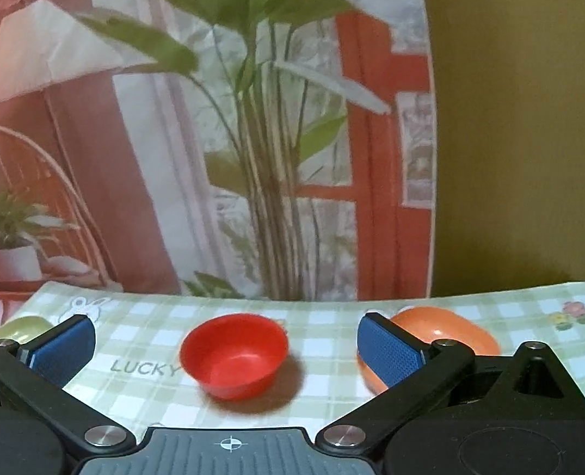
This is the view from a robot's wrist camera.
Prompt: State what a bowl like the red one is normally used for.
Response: It is normally used for holding or serving food.

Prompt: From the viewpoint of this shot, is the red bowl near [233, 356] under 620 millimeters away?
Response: yes

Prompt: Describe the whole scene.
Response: A red bowl and an orange bowl sit on a table with a light patterned covering, and part of a green dish shows at the left edge. Black gripper fingers with blue pads reach in from the bottom of the view. Behind the table are tall leafy plants and a wall or backdrop in red, white and olive-brown.

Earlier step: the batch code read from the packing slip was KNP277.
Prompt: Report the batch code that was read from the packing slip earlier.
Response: The batch code was KNP277.

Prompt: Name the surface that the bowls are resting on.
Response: A table with a light patterned covering

